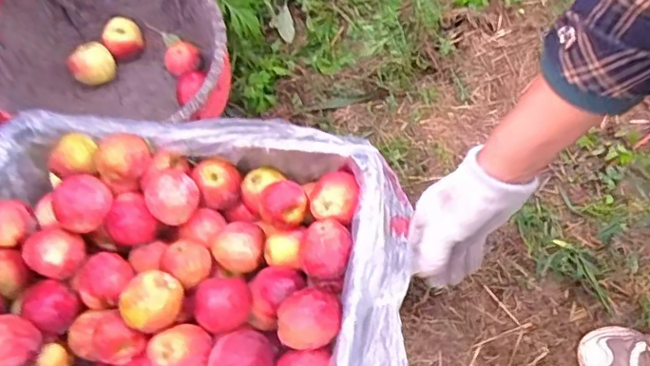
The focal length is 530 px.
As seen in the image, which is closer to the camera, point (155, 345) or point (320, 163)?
point (155, 345)

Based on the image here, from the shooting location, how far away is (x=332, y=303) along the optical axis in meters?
0.567

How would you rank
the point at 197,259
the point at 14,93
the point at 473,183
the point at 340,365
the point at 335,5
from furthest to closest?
the point at 335,5 → the point at 14,93 → the point at 197,259 → the point at 340,365 → the point at 473,183

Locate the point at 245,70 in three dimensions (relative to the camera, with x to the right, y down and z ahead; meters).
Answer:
(-0.145, -0.207, 1.023)

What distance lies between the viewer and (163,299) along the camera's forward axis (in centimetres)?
58.7

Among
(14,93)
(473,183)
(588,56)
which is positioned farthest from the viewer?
(14,93)

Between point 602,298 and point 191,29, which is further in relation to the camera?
point 191,29

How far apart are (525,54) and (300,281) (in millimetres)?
650

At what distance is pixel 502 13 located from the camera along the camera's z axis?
3.321 feet

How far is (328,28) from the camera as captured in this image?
1.070 m

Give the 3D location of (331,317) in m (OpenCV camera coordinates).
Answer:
(0.007, 0.144, 0.559)

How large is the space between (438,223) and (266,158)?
327 mm

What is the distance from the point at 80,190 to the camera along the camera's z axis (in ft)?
2.203

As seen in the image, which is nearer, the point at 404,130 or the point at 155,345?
the point at 155,345

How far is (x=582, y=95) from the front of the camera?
1.098 feet

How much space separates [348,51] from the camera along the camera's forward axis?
3.498 ft

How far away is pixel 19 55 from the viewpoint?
38.10 inches

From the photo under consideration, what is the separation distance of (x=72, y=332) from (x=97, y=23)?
647mm

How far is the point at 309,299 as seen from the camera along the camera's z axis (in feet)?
1.855

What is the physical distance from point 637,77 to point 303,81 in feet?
2.549

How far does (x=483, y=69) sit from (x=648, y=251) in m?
0.434

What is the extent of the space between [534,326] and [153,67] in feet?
2.771

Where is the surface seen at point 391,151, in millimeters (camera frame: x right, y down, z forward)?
(121, -56, 956)
